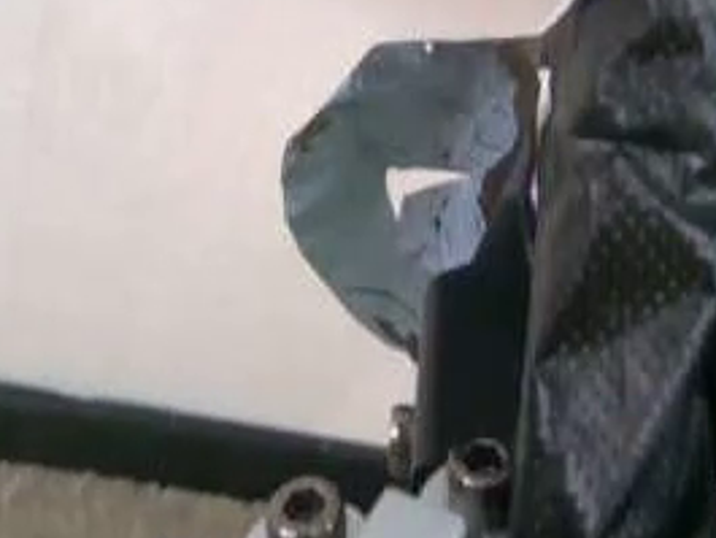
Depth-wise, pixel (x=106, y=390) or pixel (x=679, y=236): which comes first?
pixel (x=679, y=236)
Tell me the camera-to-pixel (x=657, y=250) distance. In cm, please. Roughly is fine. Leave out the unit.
8
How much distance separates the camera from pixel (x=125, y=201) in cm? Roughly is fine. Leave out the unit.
51
